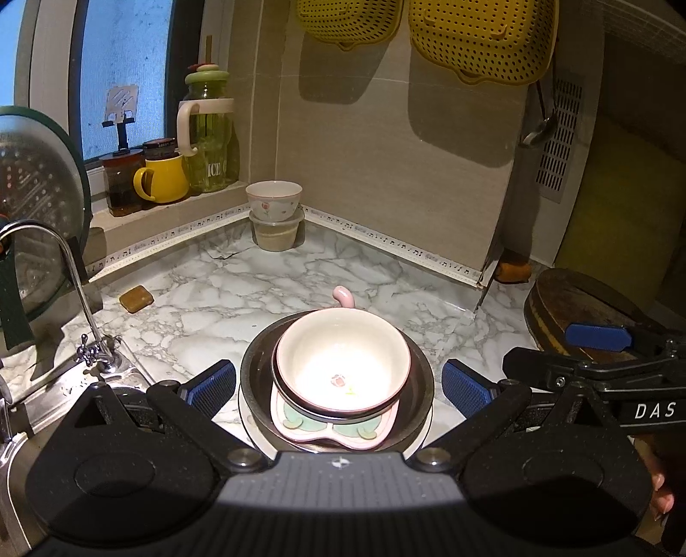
<question>Where in the image do you see a wide steel bowl, and how far from the camera (in m)?</question>
<answer>(422, 377), 0.31 metres</answer>
<question>How far does the yellow mug at (165, 184) sit from the surface at (414, 173)?</question>
<answer>~0.43 metres</answer>
<question>Any idea how far the white bowl at (343, 364) is from the surface at (577, 304)?</question>
<answer>Around 0.48 metres, point to point.</answer>
